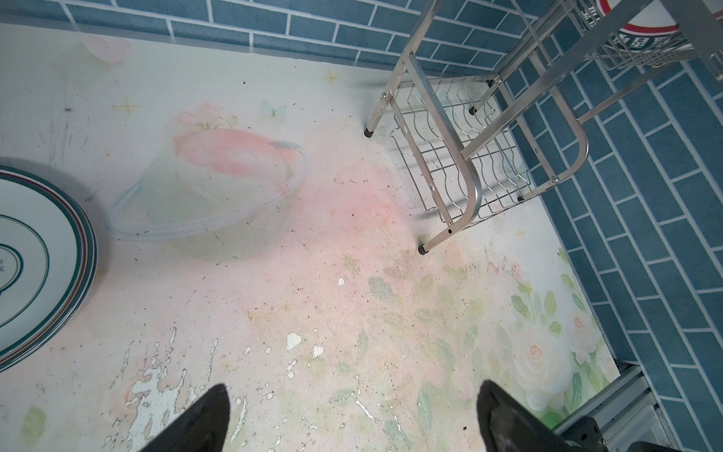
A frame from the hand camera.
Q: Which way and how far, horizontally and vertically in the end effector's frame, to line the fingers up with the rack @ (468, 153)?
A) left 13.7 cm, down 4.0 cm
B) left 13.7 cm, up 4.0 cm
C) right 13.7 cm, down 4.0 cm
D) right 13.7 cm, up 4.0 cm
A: D
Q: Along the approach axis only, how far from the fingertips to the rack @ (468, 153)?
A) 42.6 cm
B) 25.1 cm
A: B
